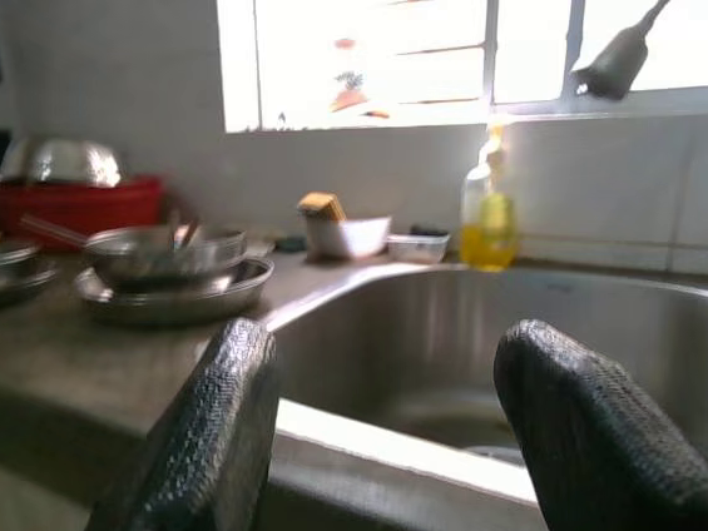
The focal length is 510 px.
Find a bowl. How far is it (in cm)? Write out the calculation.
Location: (134, 259)
Edges: (91, 261), (244, 254)
Apparent size = sqrt((244 - 91)^2 + (261 - 254)^2) = 153 px
True size ≈ 13.2 cm
Distance = focal length * true size / apparent size = 510 * 13.2 / 153 = 44.0 cm
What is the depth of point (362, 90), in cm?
90.9
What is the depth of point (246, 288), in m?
0.451
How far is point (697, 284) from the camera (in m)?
0.567
